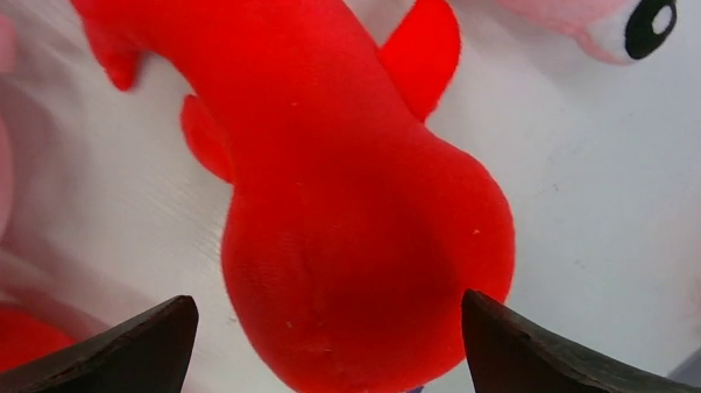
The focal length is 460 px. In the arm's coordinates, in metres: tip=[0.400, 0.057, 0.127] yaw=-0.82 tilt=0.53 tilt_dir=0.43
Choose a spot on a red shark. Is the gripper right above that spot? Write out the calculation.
Red shark: pixel (366, 222)
Spot straight below the gripper: (325, 296)
Gap right in the image: about 0.014 m
Gap up in the image: about 0.024 m
Image right, in the arm's axes = (cos(yaw), sin(yaw)) = (cos(-0.82), sin(-0.82)) = (0.682, -0.731)
Image up, in the arm's axes = (-sin(yaw), cos(yaw)) = (0.731, 0.682)
Move = gap right * image right + gap up * image up = 0.014 * (0.682, -0.731) + 0.024 * (0.731, 0.682) = (0.027, 0.006) m
New position = tip + move = (0.400, 0.057) + (0.027, 0.006) = (0.427, 0.063) m
Length of the move = sqrt(0.027^2 + 0.006^2) = 0.028 m
Lined up (within 0.02 m)? 0.028 >= 0.02, so no
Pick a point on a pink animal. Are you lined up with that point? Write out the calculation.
Pink animal: pixel (614, 6)
Spot straight below the gripper: (325, 296)
Gap right in the image: about 0.104 m
Gap up in the image: about 0.090 m
Image right, in the arm's axes = (cos(yaw), sin(yaw)) = (cos(-0.82), sin(-0.82)) = (0.682, -0.731)
Image up, in the arm's axes = (-sin(yaw), cos(yaw)) = (0.731, 0.682)
Move = gap right * image right + gap up * image up = 0.104 * (0.682, -0.731) + 0.090 * (0.731, 0.682) = (0.137, -0.015) m
New position = tip + move = (0.400, 0.057) + (0.137, -0.015) = (0.537, 0.042) m
Length of the move = sqrt(0.137^2 + (-0.015)^2) = 0.138 m
Lined up (within 0.02 m)? 0.138 >= 0.02, so no
